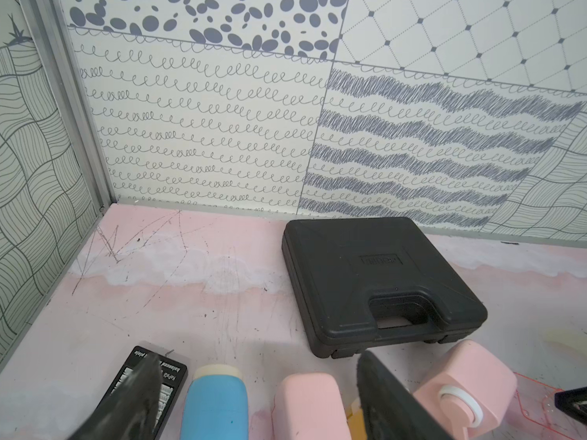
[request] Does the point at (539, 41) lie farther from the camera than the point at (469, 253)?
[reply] no
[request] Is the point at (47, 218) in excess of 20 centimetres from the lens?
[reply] yes
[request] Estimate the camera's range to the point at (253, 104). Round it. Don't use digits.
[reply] forty-three centimetres
